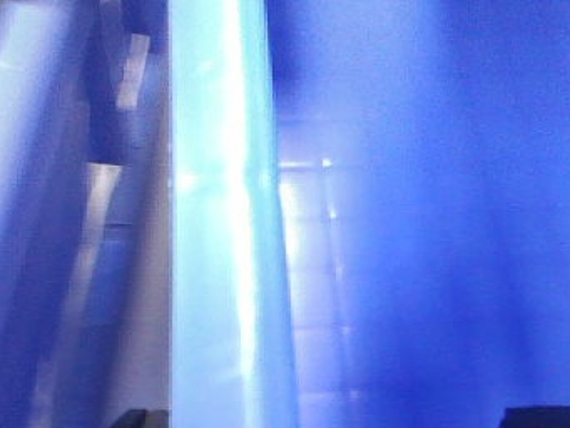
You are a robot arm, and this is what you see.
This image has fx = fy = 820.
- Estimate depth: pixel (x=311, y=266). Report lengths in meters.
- 0.297 m
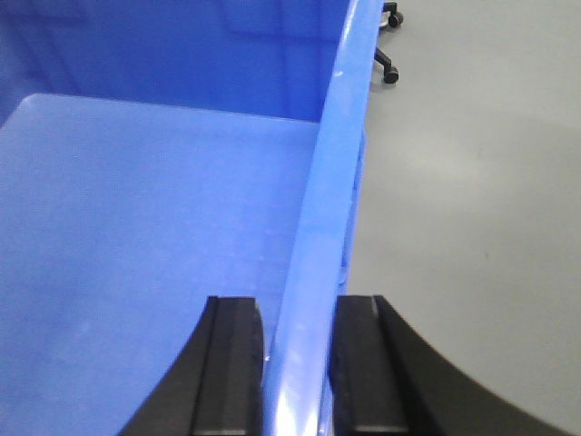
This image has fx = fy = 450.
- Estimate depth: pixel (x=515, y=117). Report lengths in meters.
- 1.473 m
